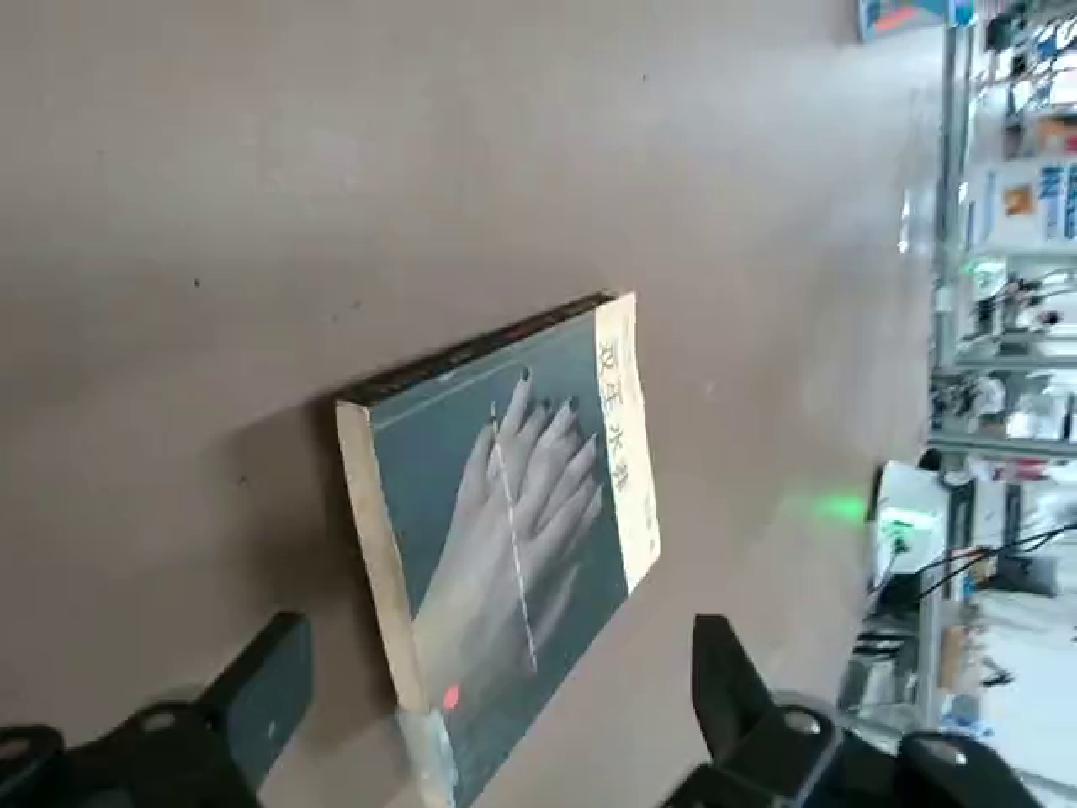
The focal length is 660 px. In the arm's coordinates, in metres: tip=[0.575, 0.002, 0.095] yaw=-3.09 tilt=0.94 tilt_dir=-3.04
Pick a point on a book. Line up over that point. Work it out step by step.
Book: pixel (495, 455)
Spot straight below the gripper: (279, 550)
Gap right in the picture: about 0.074 m
Gap up in the picture: about 0.025 m
Picture right, in the arm's axes = (cos(yaw), sin(yaw)) = (cos(-3.09), sin(-3.09)) = (-0.999, -0.052)
Picture up, in the arm's axes = (-sin(yaw), cos(yaw)) = (0.052, -0.999)
Move = gap right * picture right + gap up * picture up = 0.074 * (-0.999, -0.052) + 0.025 * (0.052, -0.999) = (-0.073, -0.029) m
New position = tip + move = (0.575, 0.002) + (-0.073, -0.029) = (0.502, -0.027) m
Distance to move = sqrt((-0.073)^2 + (-0.029)^2) = 0.079 m
Lined up before the move (within 0.02 m)? 0.079 >= 0.02, so no
